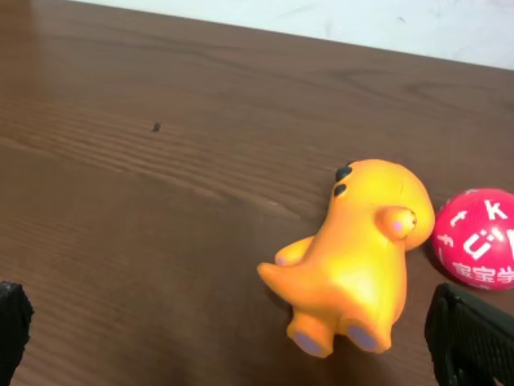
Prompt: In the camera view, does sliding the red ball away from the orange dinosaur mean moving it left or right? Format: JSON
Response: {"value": "right"}

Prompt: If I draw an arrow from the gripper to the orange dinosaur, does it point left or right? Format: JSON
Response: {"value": "right"}

